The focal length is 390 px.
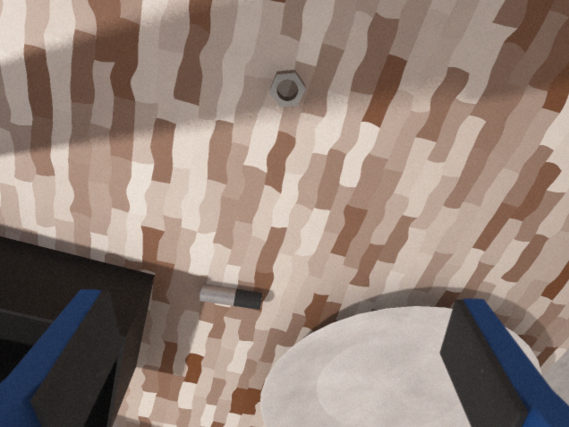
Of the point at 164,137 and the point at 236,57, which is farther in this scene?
the point at 164,137

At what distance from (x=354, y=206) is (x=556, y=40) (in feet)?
0.51

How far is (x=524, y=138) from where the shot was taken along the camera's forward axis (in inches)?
10.21

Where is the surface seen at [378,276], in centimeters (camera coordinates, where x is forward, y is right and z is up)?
(32.1, 7.7, -5.1)

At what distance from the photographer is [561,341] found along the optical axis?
35.6cm

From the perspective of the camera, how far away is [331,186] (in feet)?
0.92

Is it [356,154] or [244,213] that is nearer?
[356,154]

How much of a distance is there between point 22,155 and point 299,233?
0.20 m

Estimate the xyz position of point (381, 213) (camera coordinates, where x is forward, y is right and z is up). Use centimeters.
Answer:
(29.0, 7.2, 0.0)

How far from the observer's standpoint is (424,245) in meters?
0.30

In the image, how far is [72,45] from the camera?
0.23 m

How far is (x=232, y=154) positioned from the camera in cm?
26.8

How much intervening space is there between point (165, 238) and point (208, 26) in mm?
157

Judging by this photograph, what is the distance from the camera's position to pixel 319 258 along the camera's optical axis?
31.2 centimetres

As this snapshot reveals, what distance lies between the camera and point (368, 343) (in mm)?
355

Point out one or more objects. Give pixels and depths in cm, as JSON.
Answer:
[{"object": "plate", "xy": [369, 375], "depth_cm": 37.8}, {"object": "battery", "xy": [230, 296], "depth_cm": 31.8}, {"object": "nut", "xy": [287, 99], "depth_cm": 24.2}, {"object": "bin", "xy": [47, 293], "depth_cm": 27.6}]

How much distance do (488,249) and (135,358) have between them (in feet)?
1.04
